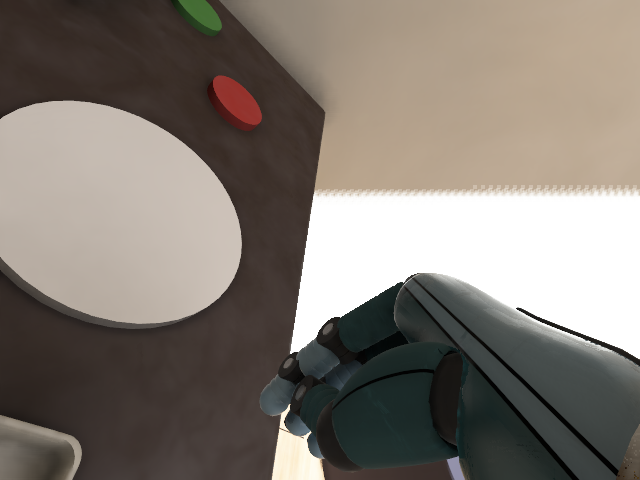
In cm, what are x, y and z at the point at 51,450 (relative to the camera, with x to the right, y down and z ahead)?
(-12.5, 9.8, 16.4)

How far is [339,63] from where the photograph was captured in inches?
24.48

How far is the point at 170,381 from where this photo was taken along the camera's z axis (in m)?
0.23

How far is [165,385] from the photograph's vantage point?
22.2 centimetres

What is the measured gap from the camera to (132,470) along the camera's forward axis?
0.623ft

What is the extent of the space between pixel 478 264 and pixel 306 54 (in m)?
0.68

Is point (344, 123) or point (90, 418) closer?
point (90, 418)

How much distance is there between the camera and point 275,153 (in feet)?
1.49

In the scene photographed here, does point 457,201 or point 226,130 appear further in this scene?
point 457,201

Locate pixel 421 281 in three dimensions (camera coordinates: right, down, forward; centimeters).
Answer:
(3.2, 1.3, 11.1)

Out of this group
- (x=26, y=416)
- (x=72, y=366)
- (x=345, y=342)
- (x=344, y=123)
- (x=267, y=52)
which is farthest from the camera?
(x=344, y=123)

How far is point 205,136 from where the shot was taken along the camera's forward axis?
36.6cm

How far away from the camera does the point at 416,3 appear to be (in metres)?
0.55

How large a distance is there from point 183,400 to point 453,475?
3.508 ft

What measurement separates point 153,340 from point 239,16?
1.838 feet

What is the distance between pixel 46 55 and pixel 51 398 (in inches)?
9.93

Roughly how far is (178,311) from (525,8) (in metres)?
0.66

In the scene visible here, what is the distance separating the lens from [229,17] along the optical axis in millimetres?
543

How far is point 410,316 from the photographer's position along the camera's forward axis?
0.327 ft

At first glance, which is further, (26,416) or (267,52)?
(267,52)

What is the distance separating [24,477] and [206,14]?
51.4 cm

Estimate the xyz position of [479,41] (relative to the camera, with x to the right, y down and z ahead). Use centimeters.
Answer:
(26.3, -32.7, 58.2)

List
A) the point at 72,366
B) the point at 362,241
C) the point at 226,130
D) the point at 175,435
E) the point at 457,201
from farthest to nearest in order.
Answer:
the point at 362,241
the point at 457,201
the point at 226,130
the point at 175,435
the point at 72,366
